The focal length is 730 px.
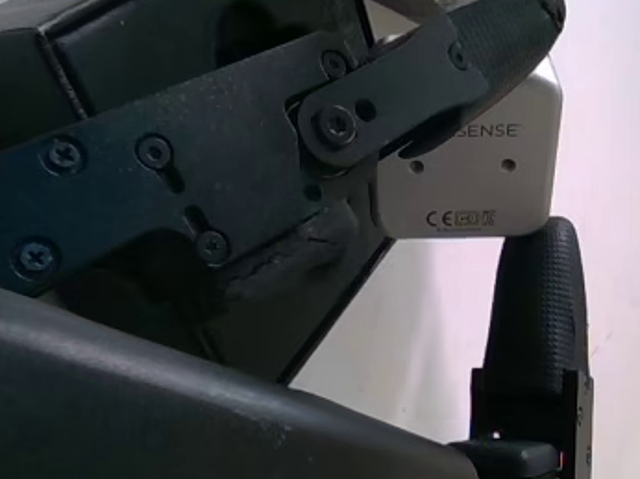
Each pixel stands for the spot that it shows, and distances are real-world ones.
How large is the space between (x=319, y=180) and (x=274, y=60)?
1.5 centimetres

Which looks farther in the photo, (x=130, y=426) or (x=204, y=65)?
(x=204, y=65)

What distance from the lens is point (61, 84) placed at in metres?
0.115

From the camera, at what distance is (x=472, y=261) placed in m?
0.335

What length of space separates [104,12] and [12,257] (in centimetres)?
6.0

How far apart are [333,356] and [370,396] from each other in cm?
3.3

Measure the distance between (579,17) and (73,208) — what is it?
42.5 centimetres

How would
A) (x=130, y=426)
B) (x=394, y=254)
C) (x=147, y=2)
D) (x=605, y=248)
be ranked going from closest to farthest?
(x=130, y=426), (x=147, y=2), (x=394, y=254), (x=605, y=248)

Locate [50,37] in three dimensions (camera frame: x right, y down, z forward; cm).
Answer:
(-3.8, -2.9, 11.3)

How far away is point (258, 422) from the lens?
0.066 metres

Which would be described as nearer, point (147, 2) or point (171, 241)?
point (171, 241)

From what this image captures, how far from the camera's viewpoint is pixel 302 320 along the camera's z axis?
15.3 centimetres

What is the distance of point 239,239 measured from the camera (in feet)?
0.283

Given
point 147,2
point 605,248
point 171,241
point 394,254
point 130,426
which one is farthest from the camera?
point 605,248

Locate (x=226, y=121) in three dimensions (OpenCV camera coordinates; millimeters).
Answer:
(-10, -14, 87)

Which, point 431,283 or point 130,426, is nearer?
point 130,426

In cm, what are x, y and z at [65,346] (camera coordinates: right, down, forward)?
(-1.9, 0.8, 5.7)

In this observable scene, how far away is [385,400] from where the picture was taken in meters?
0.280

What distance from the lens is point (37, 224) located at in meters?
0.075

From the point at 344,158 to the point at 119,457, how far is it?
4.8 cm

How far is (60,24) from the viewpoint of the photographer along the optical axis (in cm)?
11.4

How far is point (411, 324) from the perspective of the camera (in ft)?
0.961
